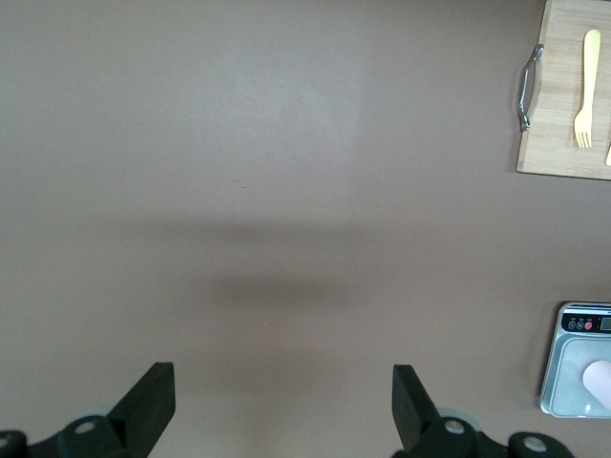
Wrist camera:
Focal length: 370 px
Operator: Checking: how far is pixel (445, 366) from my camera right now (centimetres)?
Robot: 61.6 cm.
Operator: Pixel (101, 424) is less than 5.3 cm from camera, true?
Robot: Nope.
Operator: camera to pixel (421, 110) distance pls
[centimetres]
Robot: 52.8 cm.
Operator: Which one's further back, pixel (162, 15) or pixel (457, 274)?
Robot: Pixel (457, 274).
